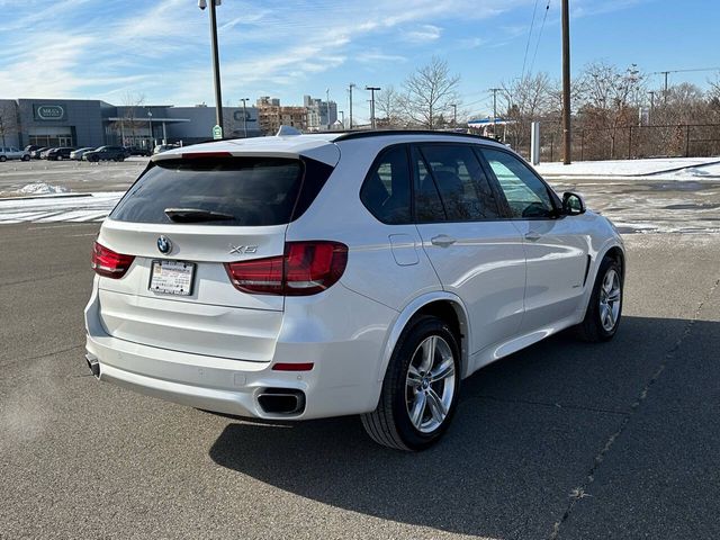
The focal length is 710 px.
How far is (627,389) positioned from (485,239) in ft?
5.08

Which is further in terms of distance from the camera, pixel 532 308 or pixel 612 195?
pixel 612 195

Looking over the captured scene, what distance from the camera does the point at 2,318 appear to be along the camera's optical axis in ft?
24.0

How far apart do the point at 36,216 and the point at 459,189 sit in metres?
17.2

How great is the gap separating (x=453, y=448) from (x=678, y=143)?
4284 cm

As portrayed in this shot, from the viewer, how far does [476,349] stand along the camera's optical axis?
4.46 meters

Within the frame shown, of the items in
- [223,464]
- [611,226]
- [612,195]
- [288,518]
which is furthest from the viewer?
[612,195]

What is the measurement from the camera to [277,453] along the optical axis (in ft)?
13.4

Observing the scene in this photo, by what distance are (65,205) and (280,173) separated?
20.7 meters

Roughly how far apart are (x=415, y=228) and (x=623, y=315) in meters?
3.96

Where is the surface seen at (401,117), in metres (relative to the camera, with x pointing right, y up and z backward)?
(2.73, 10.12, -47.06)

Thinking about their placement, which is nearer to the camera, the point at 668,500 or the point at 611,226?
the point at 668,500

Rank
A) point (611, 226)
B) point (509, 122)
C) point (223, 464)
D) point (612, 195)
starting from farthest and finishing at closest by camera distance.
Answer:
point (509, 122)
point (612, 195)
point (611, 226)
point (223, 464)

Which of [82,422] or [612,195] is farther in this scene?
[612,195]

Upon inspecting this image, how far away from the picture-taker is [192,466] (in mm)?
3932

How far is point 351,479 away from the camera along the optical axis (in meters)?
3.73

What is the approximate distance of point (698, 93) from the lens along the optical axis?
61.5m

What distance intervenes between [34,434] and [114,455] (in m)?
0.67

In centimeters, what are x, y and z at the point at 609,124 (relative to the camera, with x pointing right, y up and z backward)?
(1616, 945, -4597)

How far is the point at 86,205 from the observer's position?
21906 millimetres

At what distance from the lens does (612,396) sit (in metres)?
4.80

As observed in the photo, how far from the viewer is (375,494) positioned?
140 inches

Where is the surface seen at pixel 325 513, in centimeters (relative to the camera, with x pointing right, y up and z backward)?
(-16, -117, -339)
